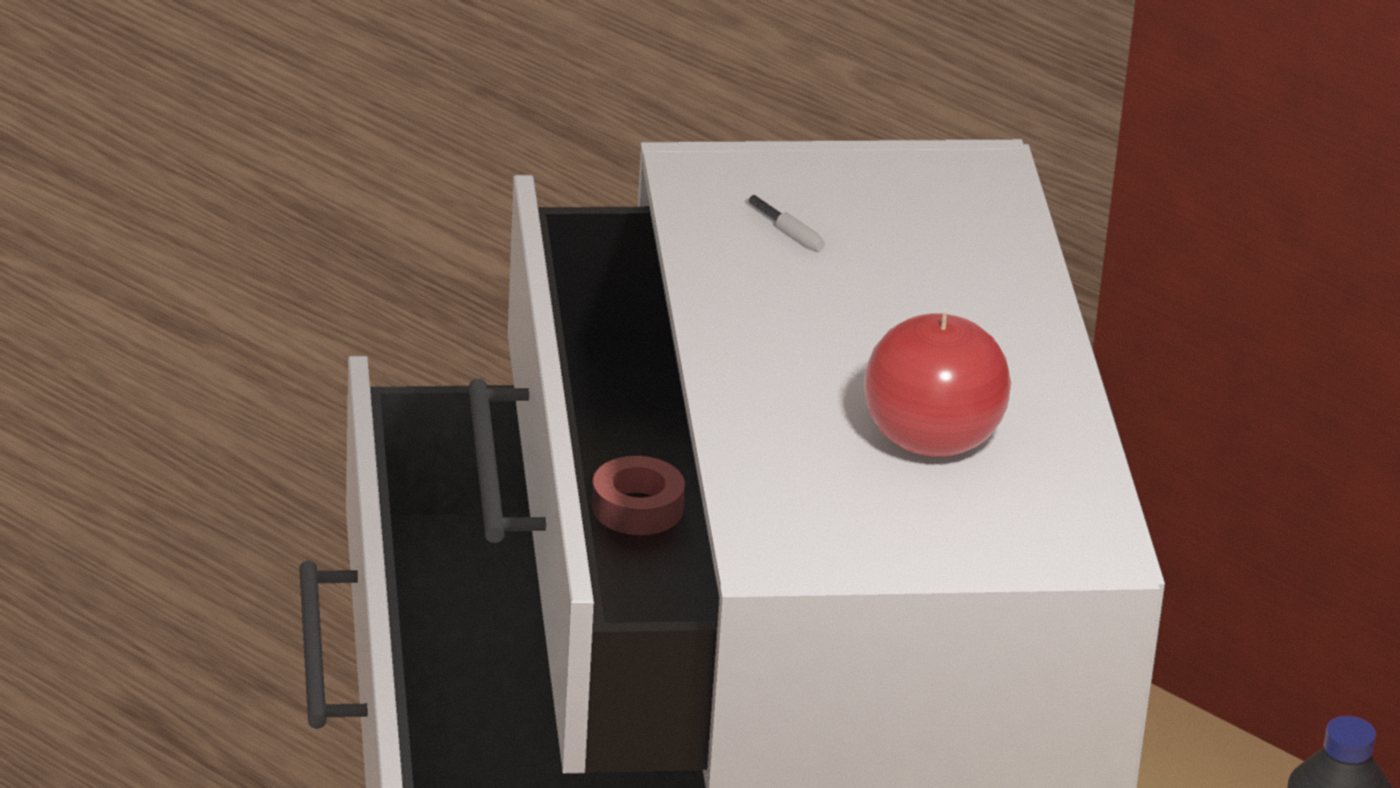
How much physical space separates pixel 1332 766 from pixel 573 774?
1.547 feet

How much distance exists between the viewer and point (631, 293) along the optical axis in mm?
2947

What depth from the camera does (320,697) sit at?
2.76m

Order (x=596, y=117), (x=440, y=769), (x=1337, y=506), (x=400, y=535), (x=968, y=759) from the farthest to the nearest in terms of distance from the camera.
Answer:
(x=596, y=117) > (x=1337, y=506) > (x=400, y=535) > (x=440, y=769) > (x=968, y=759)

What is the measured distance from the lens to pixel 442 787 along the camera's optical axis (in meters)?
2.80

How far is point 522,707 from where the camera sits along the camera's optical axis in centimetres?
286.7

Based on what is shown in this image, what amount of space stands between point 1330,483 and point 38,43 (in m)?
2.24

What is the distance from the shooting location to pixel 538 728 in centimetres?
285.1

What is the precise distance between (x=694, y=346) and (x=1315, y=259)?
801mm

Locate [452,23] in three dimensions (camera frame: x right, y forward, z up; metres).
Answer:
(-0.285, 5.377, 0.426)

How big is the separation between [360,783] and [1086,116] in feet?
4.75

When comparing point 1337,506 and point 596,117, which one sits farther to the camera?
point 596,117

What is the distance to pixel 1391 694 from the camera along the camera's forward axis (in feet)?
11.54

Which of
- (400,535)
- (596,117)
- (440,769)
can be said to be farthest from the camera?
(596,117)

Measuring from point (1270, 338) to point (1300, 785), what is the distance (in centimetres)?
62.0

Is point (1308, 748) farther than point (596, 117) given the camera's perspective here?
No

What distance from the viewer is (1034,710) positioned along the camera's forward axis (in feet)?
8.52

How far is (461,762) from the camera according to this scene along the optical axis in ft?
9.25

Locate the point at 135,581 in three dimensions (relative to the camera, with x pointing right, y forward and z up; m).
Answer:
(-0.539, 4.464, -0.179)

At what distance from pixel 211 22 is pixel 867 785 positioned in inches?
113.54

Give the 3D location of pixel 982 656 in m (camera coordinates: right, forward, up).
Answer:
(0.155, 2.570, -0.144)

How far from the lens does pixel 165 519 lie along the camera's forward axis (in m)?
4.55

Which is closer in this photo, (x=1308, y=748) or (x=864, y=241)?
(x=864, y=241)
